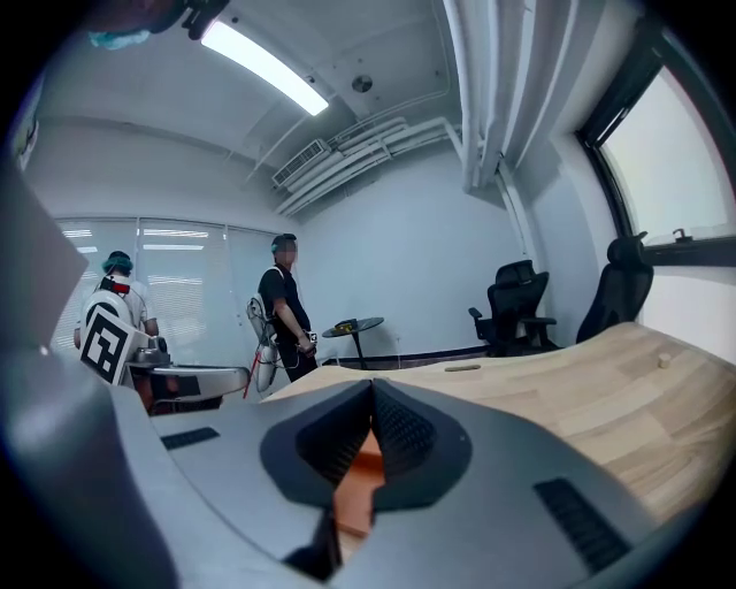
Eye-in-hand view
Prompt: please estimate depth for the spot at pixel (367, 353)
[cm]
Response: Close to 257.0 cm.

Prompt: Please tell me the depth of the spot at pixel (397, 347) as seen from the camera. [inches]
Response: 93.2 in.

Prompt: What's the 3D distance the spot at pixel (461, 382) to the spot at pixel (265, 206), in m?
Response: I'd say 3.163 m.

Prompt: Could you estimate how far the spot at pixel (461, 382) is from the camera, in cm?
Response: The camera is 43.8 cm from the spot at pixel (461, 382).

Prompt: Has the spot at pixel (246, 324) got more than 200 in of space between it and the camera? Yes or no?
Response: No

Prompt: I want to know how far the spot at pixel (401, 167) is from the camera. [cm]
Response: I'd say 208.0 cm.

